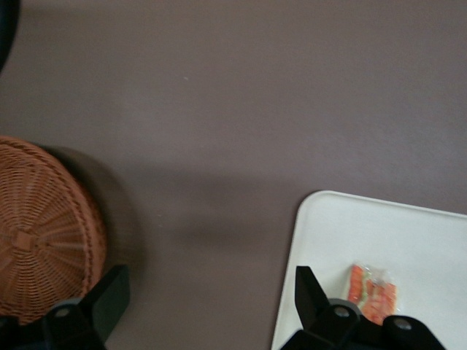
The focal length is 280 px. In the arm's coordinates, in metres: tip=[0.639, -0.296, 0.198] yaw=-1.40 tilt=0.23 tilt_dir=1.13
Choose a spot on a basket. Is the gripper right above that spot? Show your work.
Basket: pixel (40, 232)
Going straight down, the gripper lands at: (254, 214)
Offset right in the picture ~ -0.299 m
Offset up in the picture ~ -0.030 m
Picture right, in the arm's axes = (cos(yaw), sin(yaw)) = (cos(-1.40), sin(-1.40)) = (0.170, -0.985)
Picture up, in the arm's axes = (-sin(yaw), cos(yaw)) = (0.985, 0.170)
Move = offset right * picture right + offset up * picture up = -0.299 * (0.170, -0.985) + (-0.030) * (0.985, 0.170) = (-0.080, 0.289) m
Goal = tip + move = (0.639, -0.296) + (-0.080, 0.289) = (0.559, -0.007) m
Length of the move = sqrt((-0.080)**2 + 0.289**2) = 0.300 m
Lined up (within 0.02 m)? 0.300 >= 0.02, so no
